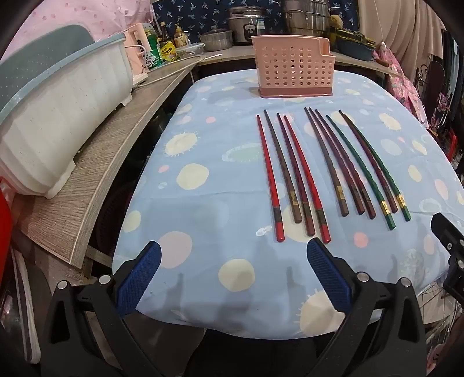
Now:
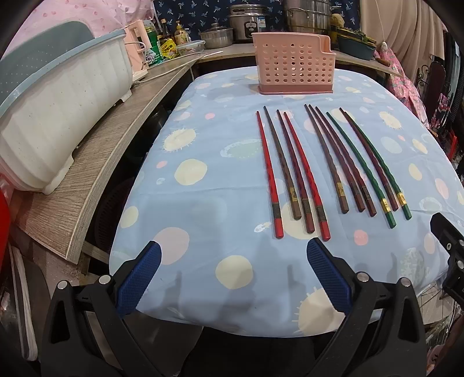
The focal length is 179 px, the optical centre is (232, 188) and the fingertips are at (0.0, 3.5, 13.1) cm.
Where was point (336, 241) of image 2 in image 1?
[336, 243]
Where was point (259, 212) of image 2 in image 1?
[260, 216]
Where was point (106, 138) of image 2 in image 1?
[108, 143]
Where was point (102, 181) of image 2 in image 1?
[104, 186]
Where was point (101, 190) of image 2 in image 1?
[104, 195]
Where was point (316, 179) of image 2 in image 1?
[317, 183]
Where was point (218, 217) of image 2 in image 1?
[220, 221]
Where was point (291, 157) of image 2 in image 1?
[291, 160]
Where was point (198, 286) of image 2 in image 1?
[201, 289]
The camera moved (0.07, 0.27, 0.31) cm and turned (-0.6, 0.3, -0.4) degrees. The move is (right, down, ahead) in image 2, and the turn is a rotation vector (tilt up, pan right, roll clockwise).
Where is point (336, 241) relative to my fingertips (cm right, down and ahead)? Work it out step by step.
Same point in image 1: (336, 243)
Lens distortion: too large to triangulate
Depth by eye: about 15.6 cm
Right of the camera: about 10.7 cm
Down from the camera: about 5.5 cm
Offset = (right, down, depth) - fingertips = (10.7, 5.5, 15.6) - (0.0, 3.5, 13.1) = (10.7, 2.0, 2.5) cm
Between the fingers? no
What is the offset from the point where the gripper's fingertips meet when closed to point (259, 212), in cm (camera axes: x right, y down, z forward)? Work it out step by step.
Same point in image 1: (260, 216)
Lens distortion: small
With the camera's turn undone = (260, 216) rotated by (0.6, -0.3, 0.4) degrees = (259, 214)
Disparity in y = 214 - 212 = 2 px, too small to triangulate
Depth by eye: about 19.2 cm
Right of the camera = (x - centre x) * depth / focal length = (259 - 232) * 19.2 / 179 = 2.9 cm
Down from the camera = (y - centre y) * depth / focal length = (212 - 188) * 19.2 / 179 = 2.6 cm
Offset = (right, down, depth) - fingertips = (2.9, 2.6, 19.2) - (0.0, 3.5, 13.1) = (2.9, -0.9, 6.1) cm
Between the fingers? no
